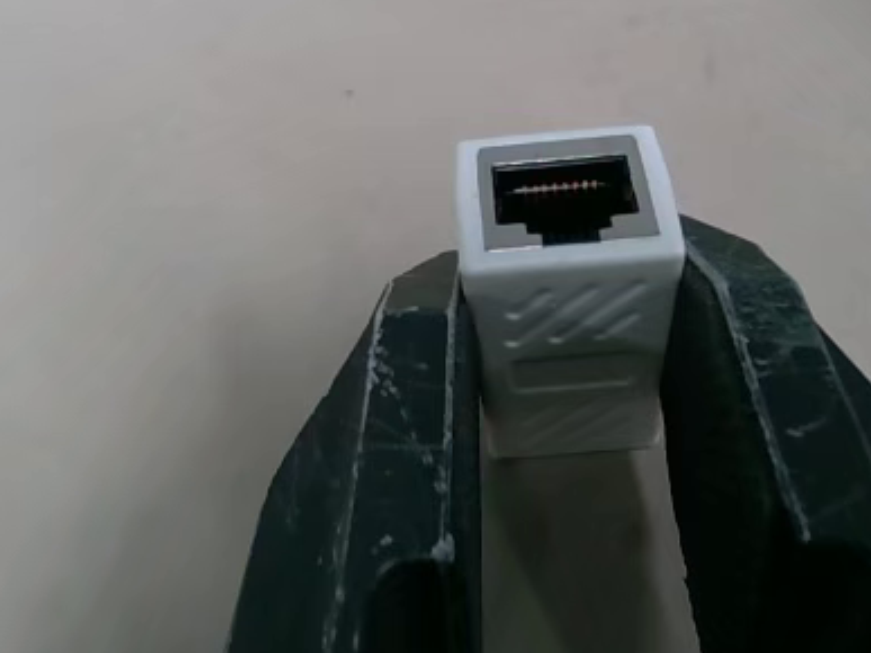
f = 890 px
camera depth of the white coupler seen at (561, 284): 3.2 inches
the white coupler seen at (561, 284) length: 1.4 inches
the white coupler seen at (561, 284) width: 0.8 inches
